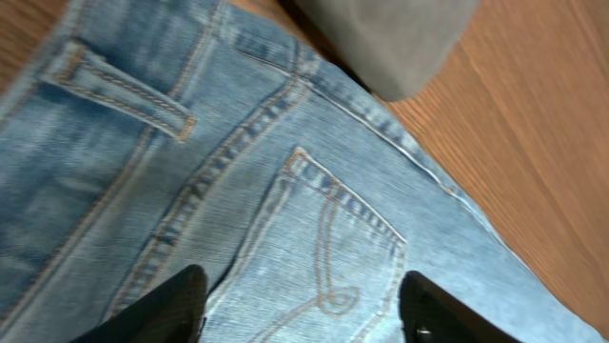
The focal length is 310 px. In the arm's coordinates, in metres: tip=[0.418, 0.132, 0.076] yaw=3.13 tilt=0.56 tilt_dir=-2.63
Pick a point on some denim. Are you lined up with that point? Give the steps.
Denim: pixel (202, 151)
Going straight down, the gripper lands at: (239, 216)
Gap right in the image ≈ -0.016 m
Gap up in the image ≈ 0.033 m
Image right, in the arm's axes = (cos(yaw), sin(yaw)) = (cos(3.13), sin(3.13)) = (-1.000, 0.012)
Image up, in the arm's axes = (-sin(yaw), cos(yaw)) = (-0.012, -1.000)
Move = gap right * image right + gap up * image up = -0.016 * (-1.000, 0.012) + 0.033 * (-0.012, -1.000) = (0.016, -0.033) m
New position = tip + move = (0.418, 0.132) + (0.016, -0.033) = (0.434, 0.099) m
Distance to move = sqrt(0.016^2 + (-0.033)^2) = 0.037 m
Lined up (within 0.02 m)? 0.037 >= 0.02, so no
